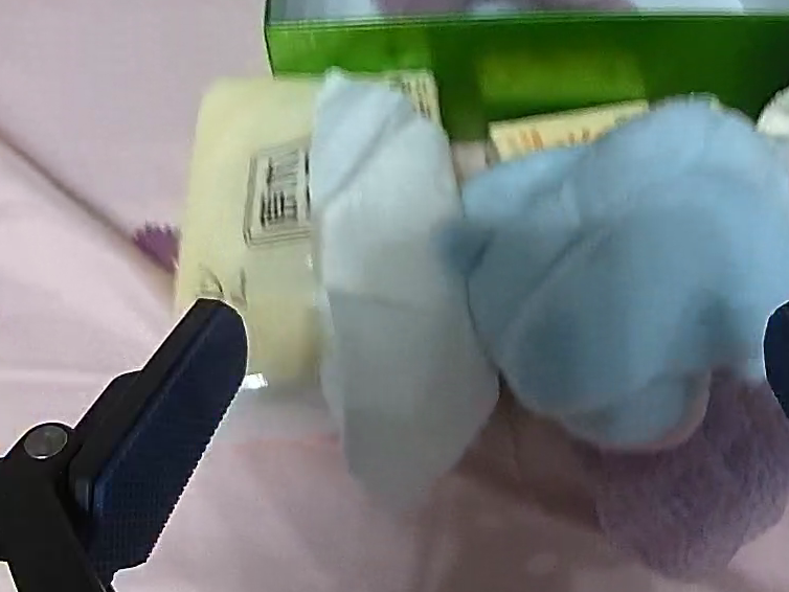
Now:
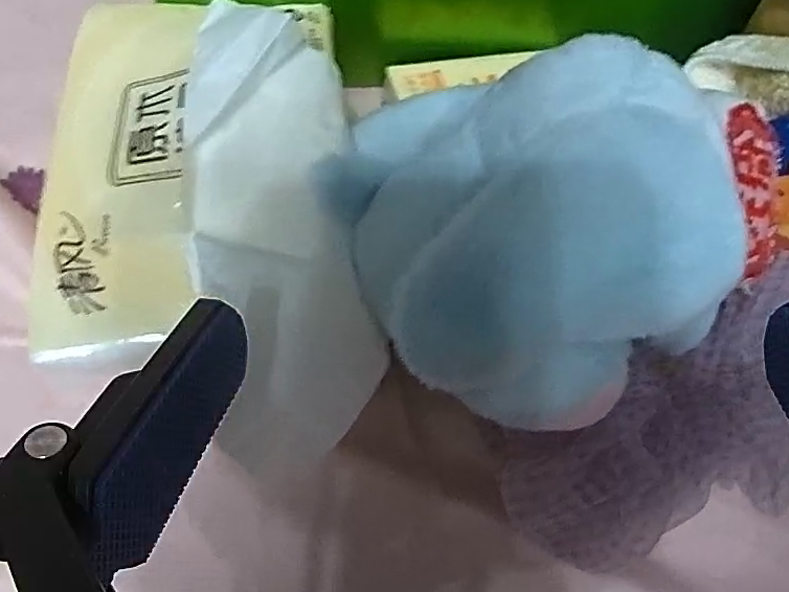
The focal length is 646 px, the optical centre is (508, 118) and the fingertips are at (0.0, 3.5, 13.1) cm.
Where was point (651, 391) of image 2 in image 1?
[732, 417]
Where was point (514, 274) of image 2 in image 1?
[606, 316]
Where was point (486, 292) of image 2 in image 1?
[583, 332]
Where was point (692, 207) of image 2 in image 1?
[762, 254]
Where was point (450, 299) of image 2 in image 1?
[553, 339]
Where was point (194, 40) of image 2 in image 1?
[313, 112]
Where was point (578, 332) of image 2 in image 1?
[662, 365]
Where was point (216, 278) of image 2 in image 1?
[347, 326]
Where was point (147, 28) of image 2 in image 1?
[267, 101]
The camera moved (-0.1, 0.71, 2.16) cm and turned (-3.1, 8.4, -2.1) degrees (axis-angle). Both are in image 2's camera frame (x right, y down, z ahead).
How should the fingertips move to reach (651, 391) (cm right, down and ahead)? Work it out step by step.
Same point in image 1: (732, 417)
Lens distortion: too large to triangulate
Depth: about 16.1 cm
Right of the camera: about 3.9 cm
Down from the camera: about 7.4 cm
Offset = (right, down, depth) - fingertips = (3.9, 7.4, 16.1) - (0.0, 3.5, 13.1) = (3.9, 3.9, 3.0) cm
Between the fingers? no
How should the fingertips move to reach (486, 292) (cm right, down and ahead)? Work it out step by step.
Same point in image 1: (583, 332)
Lens distortion: small
Without the rotation = (583, 332) rotated by (3.1, -8.4, 2.1) degrees = (480, 294)
Disparity in x = 480 - 486 = -6 px, too small to triangulate
Depth: about 11.7 cm
Right of the camera = (x - centre x) * depth / focal length = (486 - 508) * 11.7 / 646 = -0.4 cm
Down from the camera = (y - centre y) * depth / focal length = (292 - 118) * 11.7 / 646 = 3.2 cm
Offset = (right, down, depth) - fingertips = (-0.4, 3.2, 11.7) - (0.0, 3.5, 13.1) = (-0.4, -0.3, -1.4) cm
Between the fingers? yes
